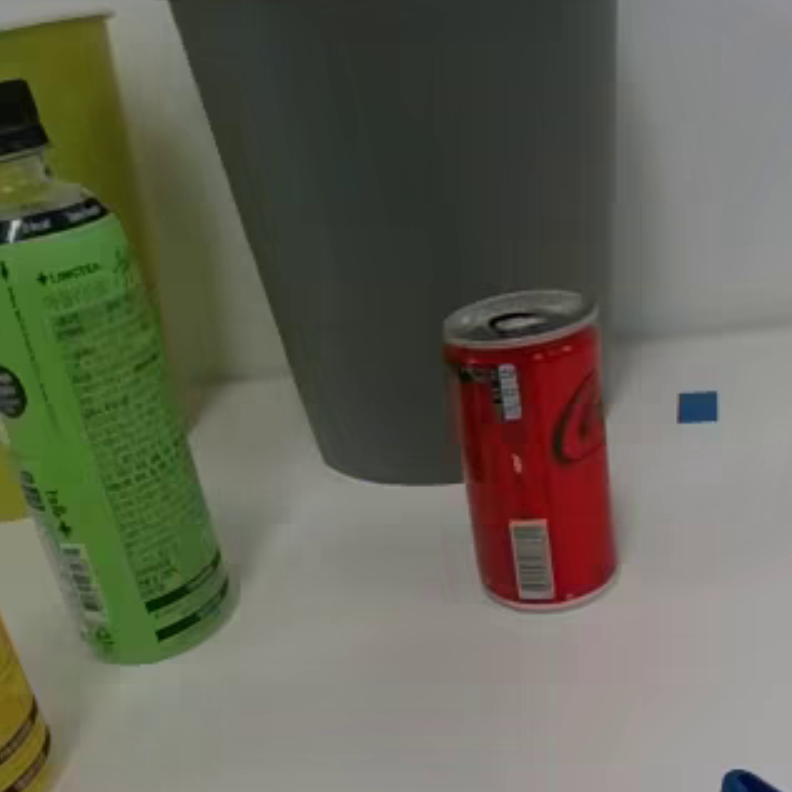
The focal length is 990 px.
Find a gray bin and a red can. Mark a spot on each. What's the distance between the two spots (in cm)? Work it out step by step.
Gray bin: at (374, 141), depth ≈ 38.4 cm
Red can: at (525, 387), depth ≈ 31.5 cm
Offset in the image plane ≈ 11.6 cm
Depth offset = 38.4 − 31.5 = 6.9 cm
Total distance = √(offset in the image plane² + depth offset²) = √(11.6² + 6.9²) = 13.5 cm
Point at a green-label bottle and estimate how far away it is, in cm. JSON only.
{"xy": [66, 337], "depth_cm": 31.8}
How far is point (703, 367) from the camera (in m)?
0.528
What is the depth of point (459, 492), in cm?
45.5
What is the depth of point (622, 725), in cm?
29.8
